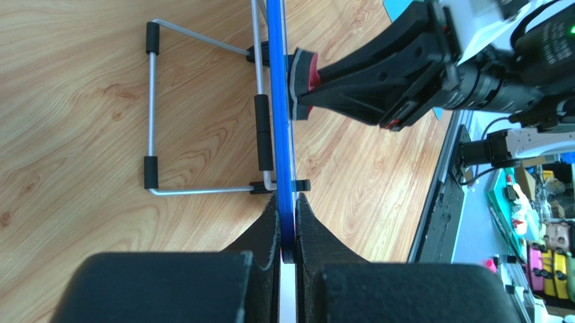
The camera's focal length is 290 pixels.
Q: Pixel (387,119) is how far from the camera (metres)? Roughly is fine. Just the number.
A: 0.27
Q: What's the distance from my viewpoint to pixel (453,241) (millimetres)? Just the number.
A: 662
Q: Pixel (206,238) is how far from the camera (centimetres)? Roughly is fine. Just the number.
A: 27
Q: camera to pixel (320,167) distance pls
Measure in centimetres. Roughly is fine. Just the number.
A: 39
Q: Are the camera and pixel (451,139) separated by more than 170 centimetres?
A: Nope
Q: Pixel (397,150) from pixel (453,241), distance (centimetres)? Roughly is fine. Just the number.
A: 29
